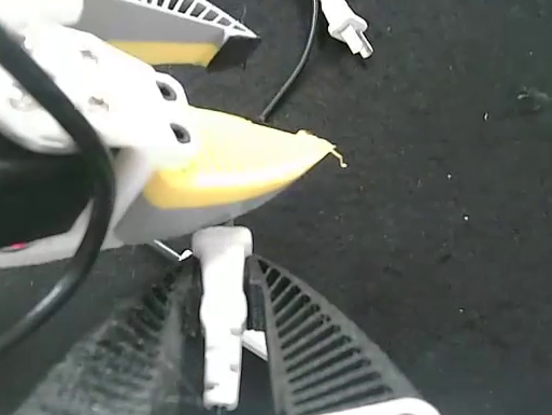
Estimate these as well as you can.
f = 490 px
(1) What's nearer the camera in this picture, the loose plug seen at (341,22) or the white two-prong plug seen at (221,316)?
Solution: The white two-prong plug is closest.
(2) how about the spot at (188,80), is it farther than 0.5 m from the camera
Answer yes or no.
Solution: no
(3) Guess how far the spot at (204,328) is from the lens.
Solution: About 0.111 m from the camera.
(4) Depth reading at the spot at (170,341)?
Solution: 0.096 m or so.
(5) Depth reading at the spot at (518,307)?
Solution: About 0.227 m from the camera.
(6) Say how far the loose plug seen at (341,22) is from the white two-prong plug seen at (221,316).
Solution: About 0.188 m, straight-line.
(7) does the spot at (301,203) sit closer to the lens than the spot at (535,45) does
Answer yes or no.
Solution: yes
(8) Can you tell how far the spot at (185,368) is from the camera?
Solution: About 0.097 m.
